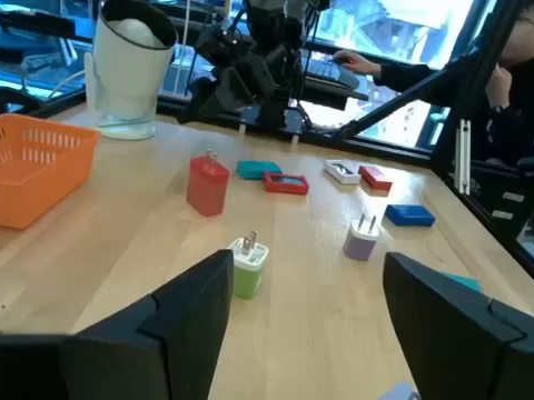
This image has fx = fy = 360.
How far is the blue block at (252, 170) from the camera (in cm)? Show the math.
Actual span ≈ 6.7 cm
Endpoints: (236, 170), (279, 170)
Span in pixels = 279 - 236 = 43 px
Depth = focal length * actual span / span in pixels = 360 * 6.7 / 43 = 56.1 cm
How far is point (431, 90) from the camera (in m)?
0.706
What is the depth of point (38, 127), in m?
0.422
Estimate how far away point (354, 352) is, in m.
0.286
